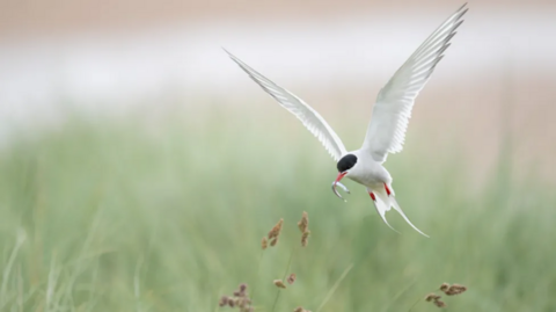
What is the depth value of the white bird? about 2.17 meters
